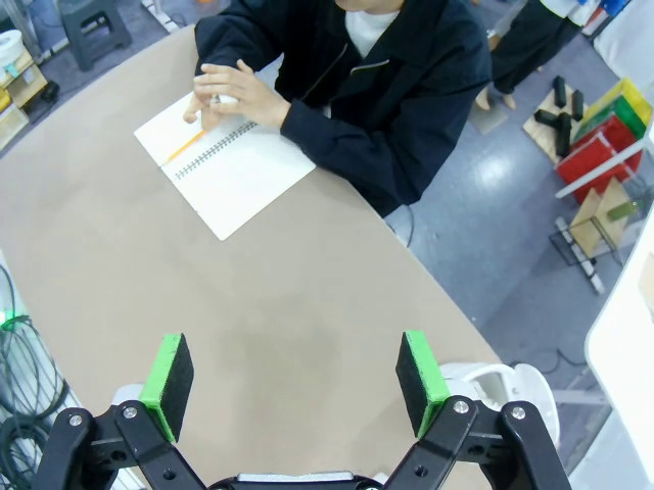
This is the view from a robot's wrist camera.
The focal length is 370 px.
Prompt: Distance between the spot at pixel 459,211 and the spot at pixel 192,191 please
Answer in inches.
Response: Around 54.2 in.

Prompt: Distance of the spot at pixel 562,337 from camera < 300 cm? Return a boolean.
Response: true

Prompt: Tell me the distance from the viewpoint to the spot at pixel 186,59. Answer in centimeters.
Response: I'd estimate 65.4 cm.

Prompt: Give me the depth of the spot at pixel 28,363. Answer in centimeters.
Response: 58.9 cm.

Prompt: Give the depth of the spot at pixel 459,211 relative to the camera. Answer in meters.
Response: The depth is 1.671 m.

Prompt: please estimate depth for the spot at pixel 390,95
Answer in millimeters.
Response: It's 572 mm away.

